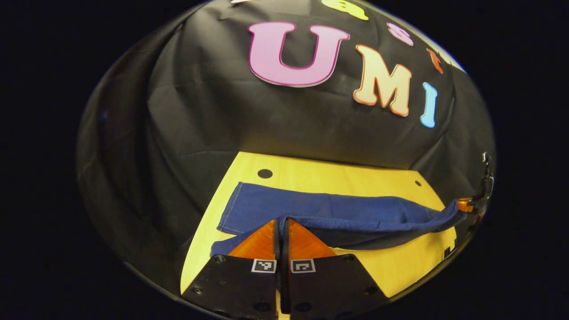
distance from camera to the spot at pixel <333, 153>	61.5 centimeters
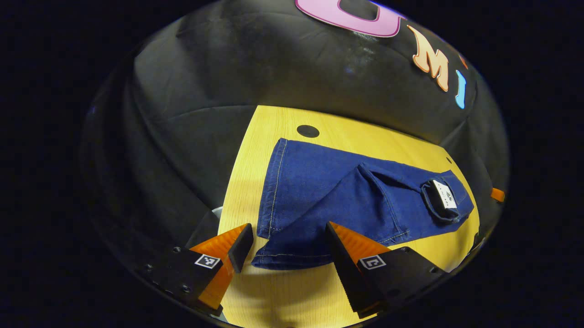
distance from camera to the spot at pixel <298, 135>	33.6 centimeters
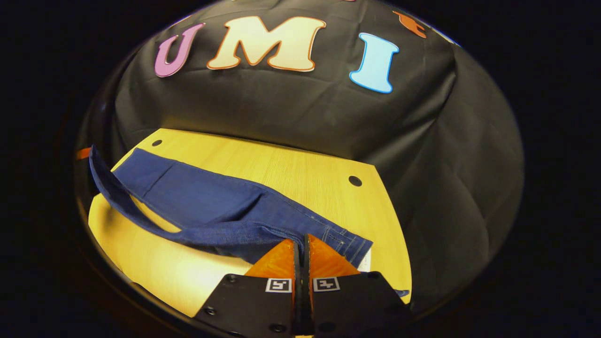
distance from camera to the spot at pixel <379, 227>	36.9 centimeters
